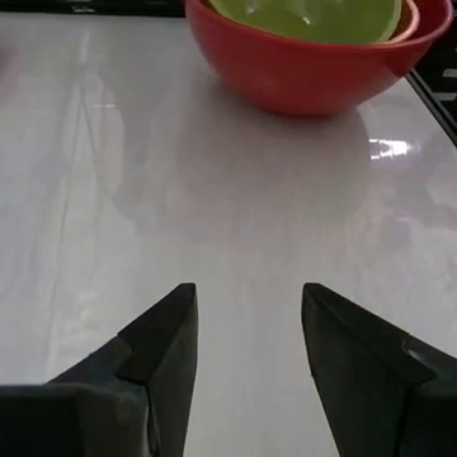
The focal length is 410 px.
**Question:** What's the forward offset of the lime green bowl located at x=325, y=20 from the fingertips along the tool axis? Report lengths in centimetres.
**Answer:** 37.5

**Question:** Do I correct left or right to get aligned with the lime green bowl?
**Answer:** right

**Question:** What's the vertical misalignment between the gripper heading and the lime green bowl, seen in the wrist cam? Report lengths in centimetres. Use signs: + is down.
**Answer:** -11.7

